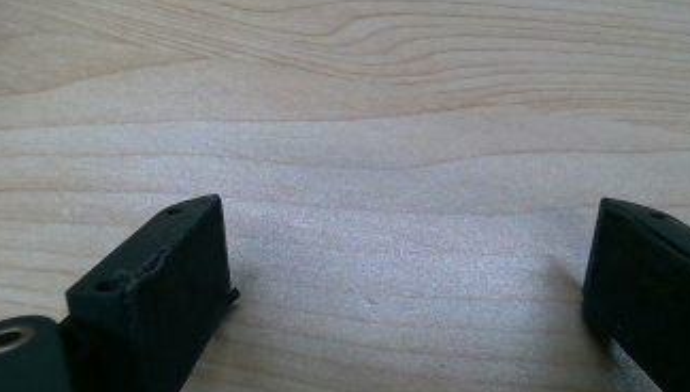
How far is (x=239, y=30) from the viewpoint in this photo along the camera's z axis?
142 mm

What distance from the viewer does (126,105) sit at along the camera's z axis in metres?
0.130

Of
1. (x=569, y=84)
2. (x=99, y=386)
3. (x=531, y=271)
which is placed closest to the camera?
(x=99, y=386)

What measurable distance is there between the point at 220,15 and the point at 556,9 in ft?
0.342

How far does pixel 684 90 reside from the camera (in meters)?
0.125

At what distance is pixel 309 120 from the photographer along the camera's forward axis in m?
0.125

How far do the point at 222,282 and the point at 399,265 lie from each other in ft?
0.125

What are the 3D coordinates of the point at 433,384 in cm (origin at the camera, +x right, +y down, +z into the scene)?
(1.8, 3.8, 9.1)

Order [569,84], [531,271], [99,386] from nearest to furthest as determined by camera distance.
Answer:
1. [99,386]
2. [531,271]
3. [569,84]

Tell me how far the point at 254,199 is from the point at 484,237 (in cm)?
5.6

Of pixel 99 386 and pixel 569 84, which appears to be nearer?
pixel 99 386

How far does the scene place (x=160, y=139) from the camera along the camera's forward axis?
12.4 cm

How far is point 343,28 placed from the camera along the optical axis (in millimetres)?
141

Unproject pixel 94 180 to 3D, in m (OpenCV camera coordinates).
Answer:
(-0.062, -0.004, 0.119)

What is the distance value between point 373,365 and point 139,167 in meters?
0.076

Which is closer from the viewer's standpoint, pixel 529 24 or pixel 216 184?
pixel 216 184

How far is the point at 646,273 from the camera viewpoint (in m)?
0.071

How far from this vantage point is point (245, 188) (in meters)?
0.116

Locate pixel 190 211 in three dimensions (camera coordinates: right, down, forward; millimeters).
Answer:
(-27, 3, 82)

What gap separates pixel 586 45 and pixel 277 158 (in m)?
0.096

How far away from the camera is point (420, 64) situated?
0.132 meters

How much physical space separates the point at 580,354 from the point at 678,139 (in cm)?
6.6

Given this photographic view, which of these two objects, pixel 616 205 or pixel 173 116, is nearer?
pixel 616 205
